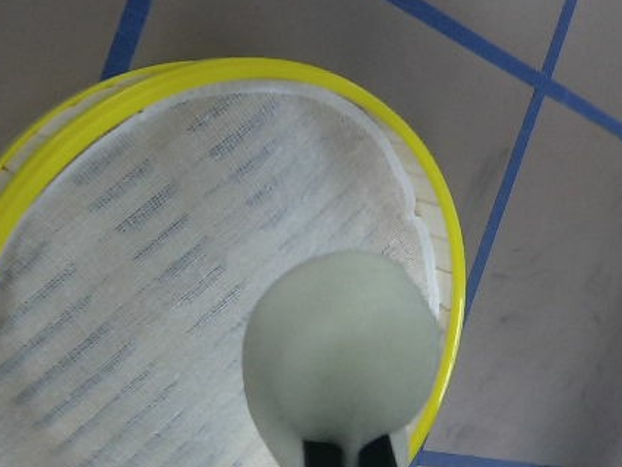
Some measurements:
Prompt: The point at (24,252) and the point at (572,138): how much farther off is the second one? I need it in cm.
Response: 18.9

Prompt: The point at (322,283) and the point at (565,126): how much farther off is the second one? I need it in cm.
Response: 25.5

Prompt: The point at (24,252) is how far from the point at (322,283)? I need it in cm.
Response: 13.0

